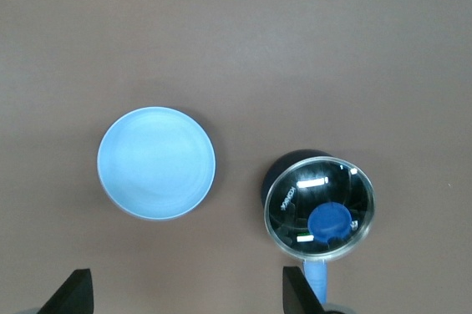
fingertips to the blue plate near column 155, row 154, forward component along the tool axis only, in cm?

41.0 cm.

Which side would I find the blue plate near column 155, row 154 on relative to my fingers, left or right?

Left.

